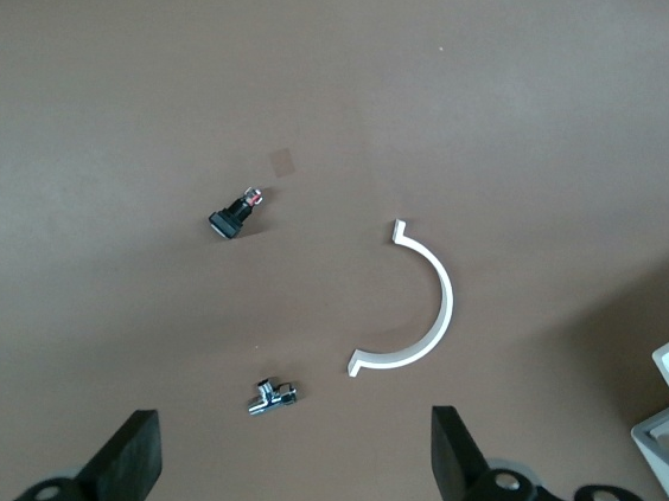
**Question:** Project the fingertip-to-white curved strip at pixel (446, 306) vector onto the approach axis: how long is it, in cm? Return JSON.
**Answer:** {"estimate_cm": 36.8}

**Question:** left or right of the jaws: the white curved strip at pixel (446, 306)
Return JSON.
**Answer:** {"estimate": "right"}

